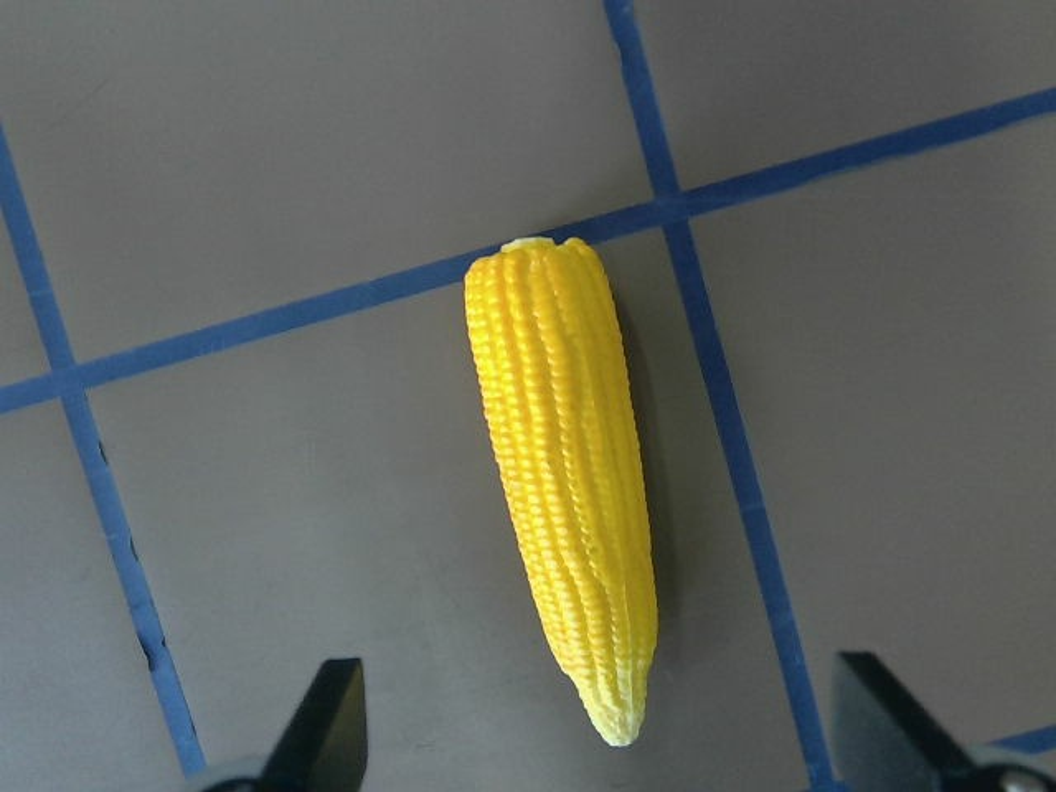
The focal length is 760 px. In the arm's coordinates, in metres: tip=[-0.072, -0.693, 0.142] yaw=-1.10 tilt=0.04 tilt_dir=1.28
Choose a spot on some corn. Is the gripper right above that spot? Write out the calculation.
Corn: at (570, 479)
Where the gripper would land: (578, 552)
Gap right in the image ≈ -0.002 m
Gap up in the image ≈ 0.025 m
Image right, in the arm's axes = (cos(yaw), sin(yaw)) = (cos(-1.10), sin(-1.10)) = (0.454, -0.891)
Image up, in the arm's axes = (-sin(yaw), cos(yaw)) = (0.891, 0.454)
Move = gap right * image right + gap up * image up = -0.002 * (0.454, -0.891) + 0.025 * (0.891, 0.454) = (0.021, 0.013) m
Target = tip + move = (-0.072, -0.693) + (0.021, 0.013) = (-0.051, -0.680) m
Distance to move = sqrt(0.021^2 + 0.013^2) = 0.025 m
Lined up (within 0.02 m)? 0.025 >= 0.02, so no
